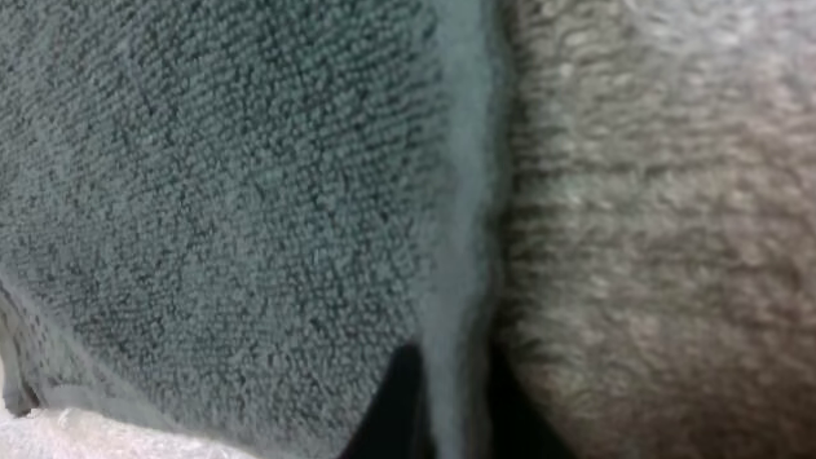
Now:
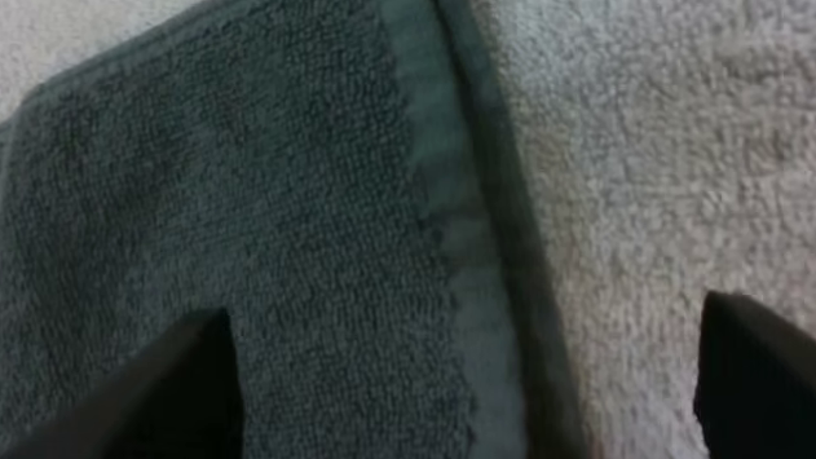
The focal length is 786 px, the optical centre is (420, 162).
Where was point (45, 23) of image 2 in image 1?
out of view
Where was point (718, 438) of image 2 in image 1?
on the gripper
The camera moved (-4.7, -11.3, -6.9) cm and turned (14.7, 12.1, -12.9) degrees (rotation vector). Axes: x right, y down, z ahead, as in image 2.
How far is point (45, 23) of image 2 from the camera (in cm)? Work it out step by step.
Same point in image 1: out of view, so can't triangulate
Depth by eye ≈ 22.1 cm
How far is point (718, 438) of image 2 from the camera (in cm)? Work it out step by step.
Same point in image 1: it moves with the camera, so can't triangulate
Depth by eye ≈ 10.4 cm
